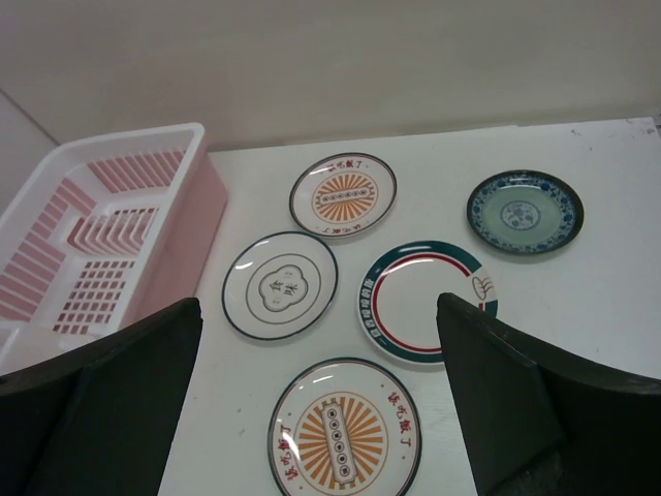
The dark green plate seen at (524, 212) — depth?
A. 2.508 m B. 5.222 m C. 1.205 m D. 0.579 m
D
Which is farther out, the spot at pixel (326, 136) or the spot at pixel (555, 81)?
A. the spot at pixel (326, 136) B. the spot at pixel (555, 81)
A
What distance separates the spot at pixel (533, 266) from the camera?
A. 0.534 m B. 0.249 m
A
What's the range from the camera to the spot at pixel (182, 84)?
A. 0.718 m B. 1.388 m C. 0.372 m D. 0.192 m
A
What's the distance from my viewpoint to the spot at pixel (408, 237)?
A. 0.606 m B. 1.131 m C. 0.325 m
A
Depth reading at the spot at pixel (603, 174)?
A. 0.586 m B. 1.263 m
A
